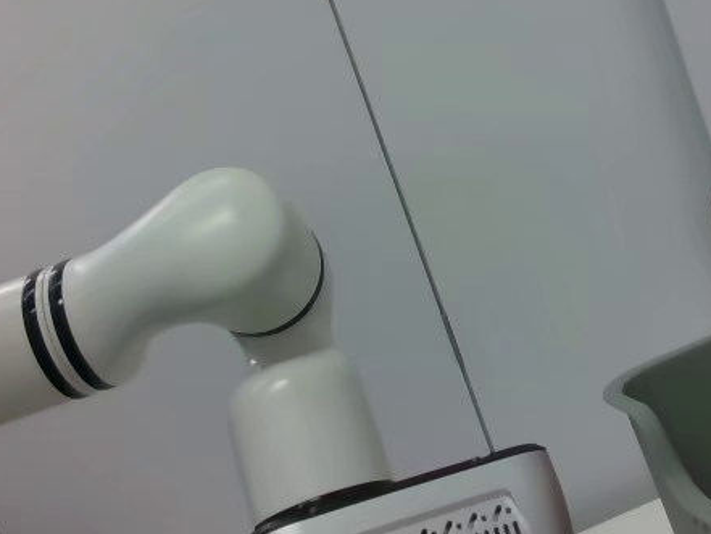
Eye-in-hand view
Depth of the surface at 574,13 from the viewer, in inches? 31.8
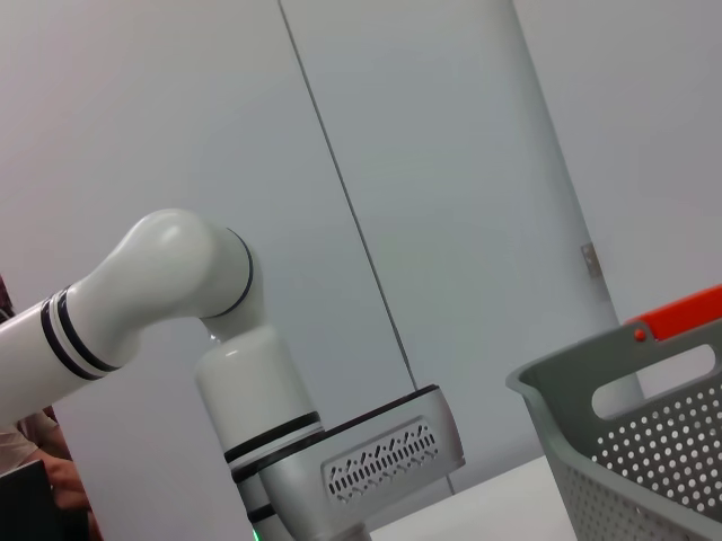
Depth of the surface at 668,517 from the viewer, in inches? 12.2
